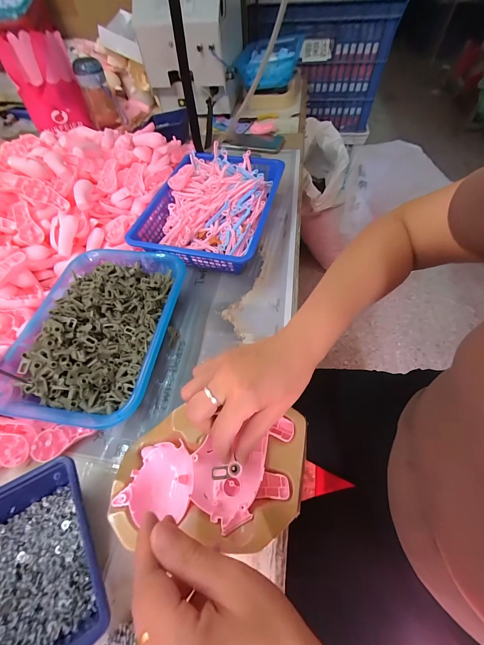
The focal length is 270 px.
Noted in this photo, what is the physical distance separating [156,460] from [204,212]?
0.397 meters

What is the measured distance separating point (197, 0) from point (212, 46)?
0.232 ft

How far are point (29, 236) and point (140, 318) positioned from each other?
0.244m

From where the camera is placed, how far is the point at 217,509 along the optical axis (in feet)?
0.790

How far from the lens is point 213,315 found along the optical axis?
0.409 meters

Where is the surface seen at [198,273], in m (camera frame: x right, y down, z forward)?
(-0.075, -0.084, 0.460)

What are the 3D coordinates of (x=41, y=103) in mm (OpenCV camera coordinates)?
(-456, -498, 611)

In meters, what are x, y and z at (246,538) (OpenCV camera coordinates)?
(0.004, 0.183, 0.227)

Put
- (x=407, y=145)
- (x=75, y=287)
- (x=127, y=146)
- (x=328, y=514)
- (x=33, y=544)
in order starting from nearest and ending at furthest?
1. (x=33, y=544)
2. (x=75, y=287)
3. (x=328, y=514)
4. (x=127, y=146)
5. (x=407, y=145)

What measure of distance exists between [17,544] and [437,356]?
1323 millimetres

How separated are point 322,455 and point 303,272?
3.341 feet

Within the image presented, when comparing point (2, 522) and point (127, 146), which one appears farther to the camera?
point (127, 146)

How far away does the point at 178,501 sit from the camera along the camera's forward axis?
26.2 centimetres

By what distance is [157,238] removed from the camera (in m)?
0.482

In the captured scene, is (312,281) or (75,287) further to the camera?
(312,281)

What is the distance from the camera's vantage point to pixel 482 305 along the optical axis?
116.2cm

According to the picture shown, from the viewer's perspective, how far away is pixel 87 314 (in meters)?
0.368

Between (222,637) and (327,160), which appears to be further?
(327,160)

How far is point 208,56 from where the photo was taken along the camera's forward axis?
601 mm

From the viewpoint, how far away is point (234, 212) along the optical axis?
48.3cm

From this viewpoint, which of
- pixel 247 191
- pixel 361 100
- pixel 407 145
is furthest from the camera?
pixel 361 100

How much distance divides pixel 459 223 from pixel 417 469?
0.253m

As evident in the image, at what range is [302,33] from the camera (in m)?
0.858
